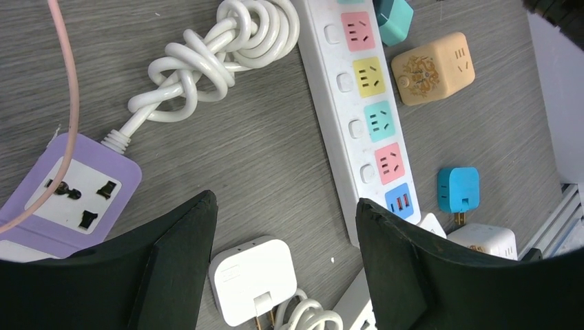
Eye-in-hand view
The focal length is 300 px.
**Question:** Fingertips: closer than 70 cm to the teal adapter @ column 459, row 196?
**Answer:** Yes

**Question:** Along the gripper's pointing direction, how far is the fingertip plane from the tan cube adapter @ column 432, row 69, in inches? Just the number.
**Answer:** 7.0

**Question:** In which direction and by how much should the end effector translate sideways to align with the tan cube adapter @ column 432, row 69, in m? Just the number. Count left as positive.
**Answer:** -0.142

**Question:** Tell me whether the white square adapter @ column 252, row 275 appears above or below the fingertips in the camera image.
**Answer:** Below

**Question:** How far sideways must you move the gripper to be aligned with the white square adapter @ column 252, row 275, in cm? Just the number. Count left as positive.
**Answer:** +2.7

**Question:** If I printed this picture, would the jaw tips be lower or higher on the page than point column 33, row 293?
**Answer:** Higher

